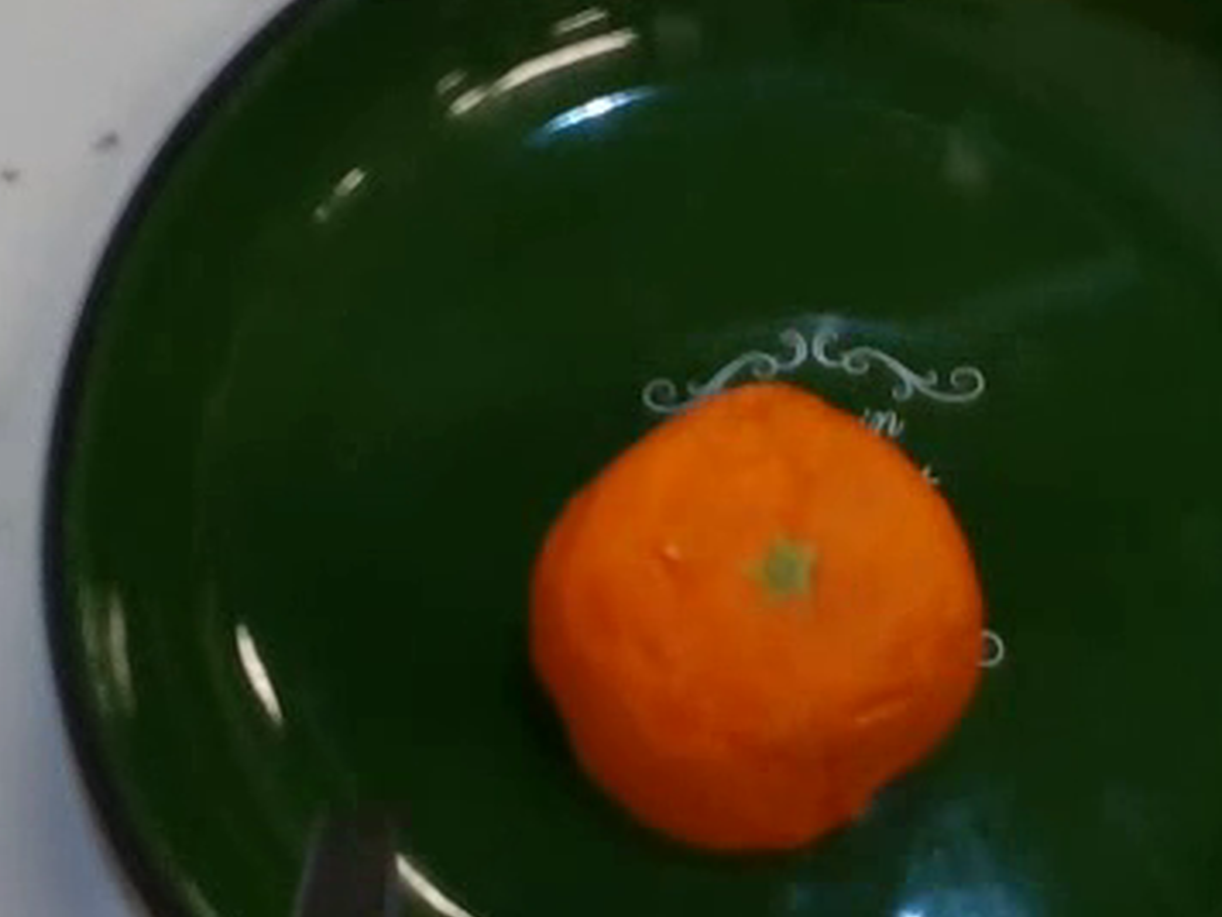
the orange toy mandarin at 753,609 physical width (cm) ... 6.3
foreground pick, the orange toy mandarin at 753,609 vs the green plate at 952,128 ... orange toy mandarin
